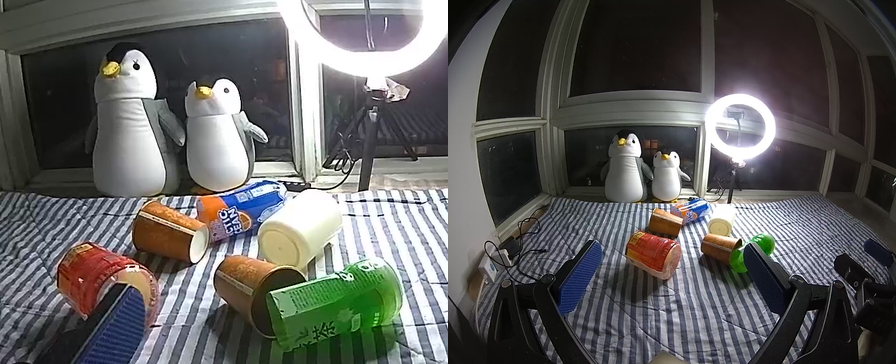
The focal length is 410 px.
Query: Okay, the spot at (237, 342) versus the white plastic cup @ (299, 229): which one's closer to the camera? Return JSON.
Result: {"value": "spot at (237, 342)"}
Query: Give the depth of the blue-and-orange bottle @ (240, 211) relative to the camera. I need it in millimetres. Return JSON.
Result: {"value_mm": 584}
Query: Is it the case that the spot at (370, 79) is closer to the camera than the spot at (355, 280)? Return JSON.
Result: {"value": false}
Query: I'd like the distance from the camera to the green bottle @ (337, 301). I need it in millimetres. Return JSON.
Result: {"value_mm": 355}
